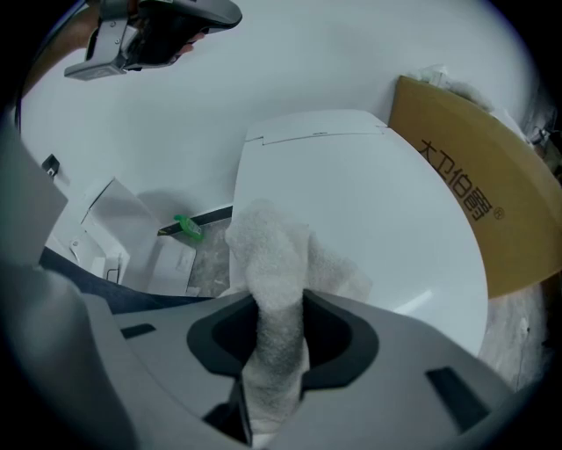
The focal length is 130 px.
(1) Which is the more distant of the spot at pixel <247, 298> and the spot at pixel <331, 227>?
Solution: spot at pixel <331, 227>
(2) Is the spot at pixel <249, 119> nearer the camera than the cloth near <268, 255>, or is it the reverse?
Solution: cloth near <268, 255>
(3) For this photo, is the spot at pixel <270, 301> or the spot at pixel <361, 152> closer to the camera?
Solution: spot at pixel <270, 301>
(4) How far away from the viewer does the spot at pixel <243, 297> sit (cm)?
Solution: 8.4
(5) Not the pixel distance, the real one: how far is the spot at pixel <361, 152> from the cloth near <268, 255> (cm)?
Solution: 25.5
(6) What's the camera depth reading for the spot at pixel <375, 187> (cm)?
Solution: 17.1
